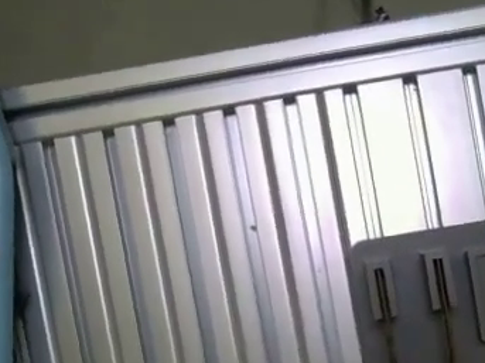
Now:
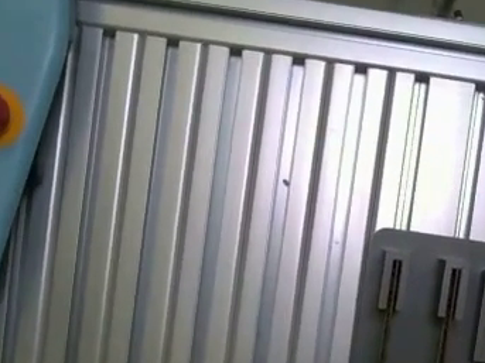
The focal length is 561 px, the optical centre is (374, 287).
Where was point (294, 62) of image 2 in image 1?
[226, 114]
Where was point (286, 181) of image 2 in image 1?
[253, 227]
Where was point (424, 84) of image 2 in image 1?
[354, 93]
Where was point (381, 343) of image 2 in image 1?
[389, 351]
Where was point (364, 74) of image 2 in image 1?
[294, 103]
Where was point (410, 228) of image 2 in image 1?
[383, 233]
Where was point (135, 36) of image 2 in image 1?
[71, 138]
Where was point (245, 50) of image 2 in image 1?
[176, 117]
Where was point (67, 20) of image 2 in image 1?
[4, 143]
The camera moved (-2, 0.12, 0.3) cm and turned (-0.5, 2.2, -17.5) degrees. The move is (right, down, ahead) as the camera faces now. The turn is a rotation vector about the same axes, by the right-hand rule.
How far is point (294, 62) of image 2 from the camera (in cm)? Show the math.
Match in image 1: (226, 114)
Lens distortion: small
With the camera's turn undone = (226, 114) rotated by (0.5, -2.2, 17.5) degrees = (263, 67)
Parallax in x = 263 - 294 = -31 px
Pixels from centre = 263 - 374 = -111 px
Depth = (focal length * move right - pixels from centre * move ahead) / parallax = (561 * (-2) - (-111) * 0.3) / (-31) = (-1122 - (-33.3)) / (-31) = -1088.7 / (-31) = 35.1 cm
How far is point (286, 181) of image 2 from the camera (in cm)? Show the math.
Match in image 1: (253, 227)
Lens distortion: small
With the camera's turn undone = (253, 227) rotated by (0.5, -2.2, 17.5) degrees = (255, 184)
Parallax in x = 255 - 286 = -31 px
Pixels from centre = 255 - 374 = -119 px
Depth = (focal length * move right - pixels from centre * move ahead) / parallax = (561 * (-2) - (-119) * 0.3) / (-31) = (-1122 - (-35.7)) / (-31) = -1086.3 / (-31) = 35.0 cm
